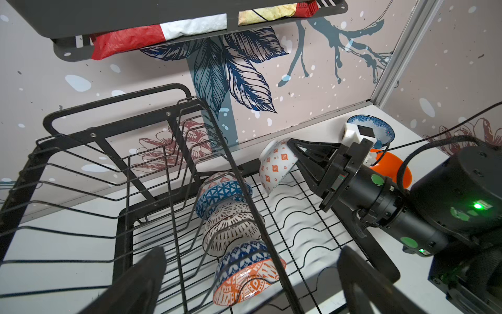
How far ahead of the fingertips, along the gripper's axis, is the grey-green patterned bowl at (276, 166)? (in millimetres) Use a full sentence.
Along the gripper's pointing direction, the grey-green patterned bowl at (276, 166) lies ahead of the fingertips by 182 mm.

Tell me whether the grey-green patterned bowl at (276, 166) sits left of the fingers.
No.

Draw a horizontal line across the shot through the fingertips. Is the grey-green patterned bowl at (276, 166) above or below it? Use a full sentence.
In the shot, the grey-green patterned bowl at (276, 166) is above the fingertips.

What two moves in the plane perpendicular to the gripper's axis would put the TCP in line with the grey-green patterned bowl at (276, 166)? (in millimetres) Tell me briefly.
Go 42 mm to the right and 57 mm down.

